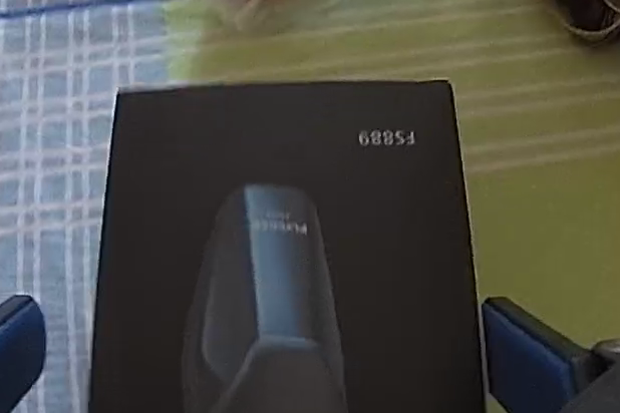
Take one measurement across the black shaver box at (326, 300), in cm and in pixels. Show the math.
Physical size ≈ 7.1 cm
Edge pixels: (95, 302), (476, 299)
Size in the image = sqrt((476 - 95)^2 + (302 - 299)^2) = 381 px
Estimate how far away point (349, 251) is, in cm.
13.8
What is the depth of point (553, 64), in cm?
22.1
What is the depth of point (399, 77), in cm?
22.2
